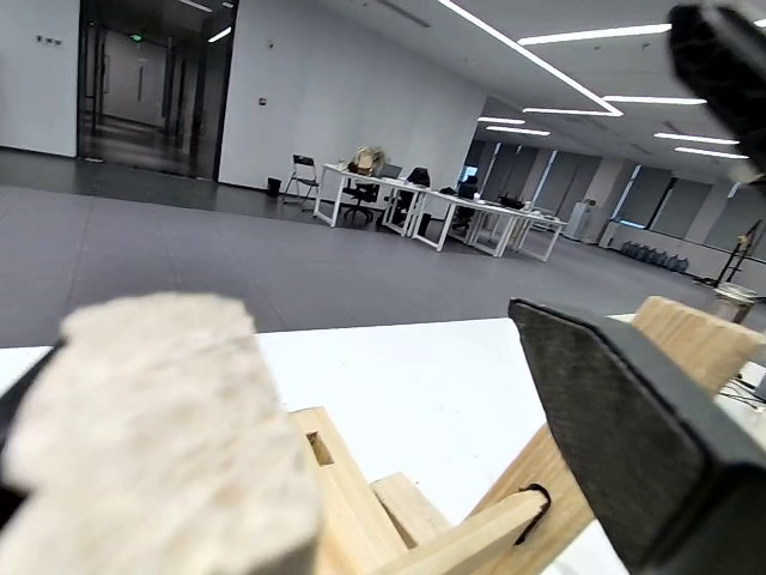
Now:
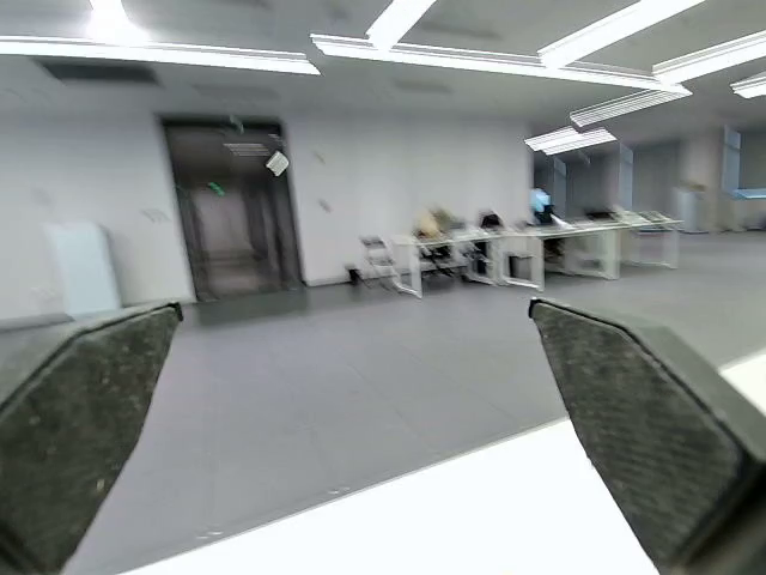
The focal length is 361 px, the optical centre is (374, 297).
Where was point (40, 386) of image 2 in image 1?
on the gripper
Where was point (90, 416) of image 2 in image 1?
on the gripper
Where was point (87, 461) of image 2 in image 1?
on the gripper
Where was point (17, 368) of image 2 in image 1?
out of view
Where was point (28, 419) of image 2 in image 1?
out of view
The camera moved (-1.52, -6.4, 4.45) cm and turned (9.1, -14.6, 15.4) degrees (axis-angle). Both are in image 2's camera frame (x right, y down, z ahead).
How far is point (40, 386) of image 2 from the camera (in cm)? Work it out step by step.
Same point in image 1: it moves with the camera, so can't triangulate
Depth ≈ 5.3 cm
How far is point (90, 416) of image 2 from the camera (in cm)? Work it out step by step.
Same point in image 1: it moves with the camera, so can't triangulate
Depth ≈ 6.3 cm
